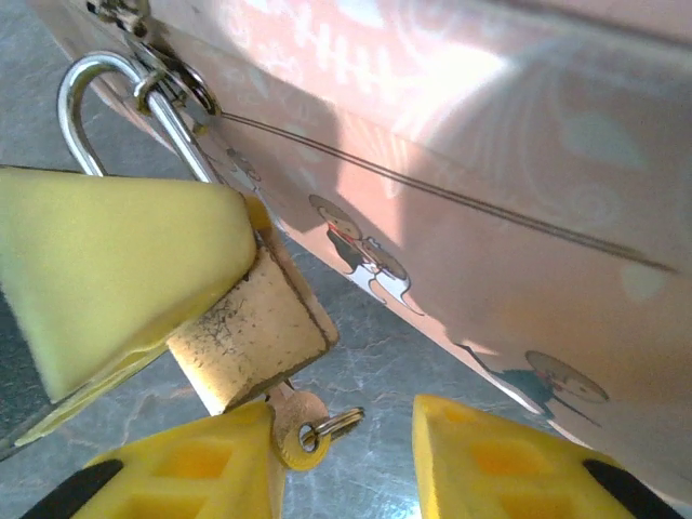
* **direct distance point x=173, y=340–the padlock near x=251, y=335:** 17 millimeters
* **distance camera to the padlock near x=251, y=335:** 77 millimeters
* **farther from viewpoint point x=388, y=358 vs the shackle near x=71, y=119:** point x=388, y=358
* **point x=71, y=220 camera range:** 63 millimeters
